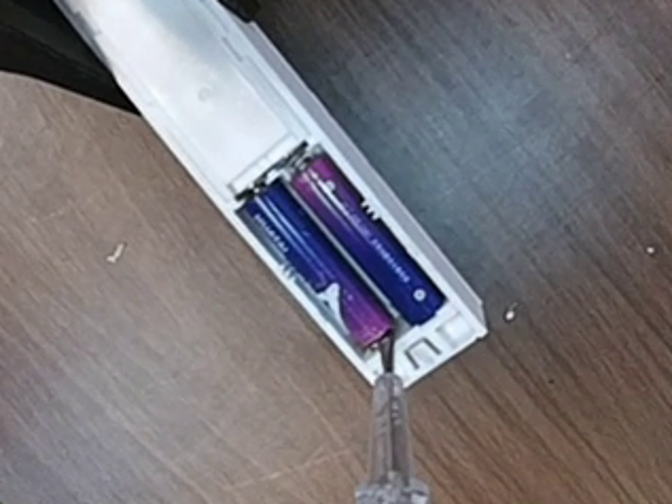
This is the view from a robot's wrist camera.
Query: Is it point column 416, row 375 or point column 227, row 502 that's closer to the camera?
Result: Point column 416, row 375.
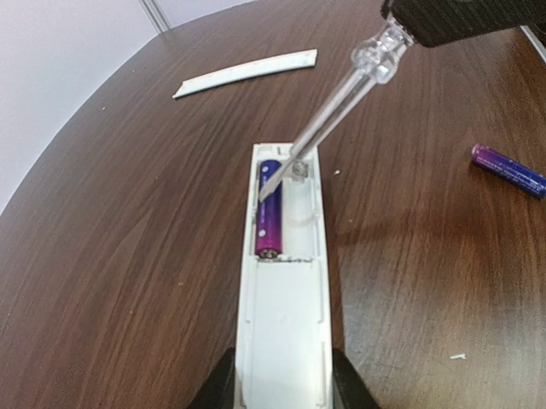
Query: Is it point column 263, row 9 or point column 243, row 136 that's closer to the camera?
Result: Point column 243, row 136.
